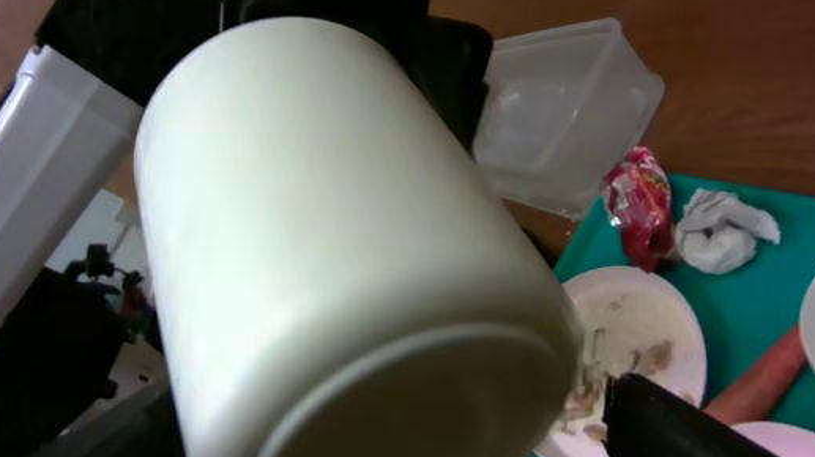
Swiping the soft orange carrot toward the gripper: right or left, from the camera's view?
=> Left
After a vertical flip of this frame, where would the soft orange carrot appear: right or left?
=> Right
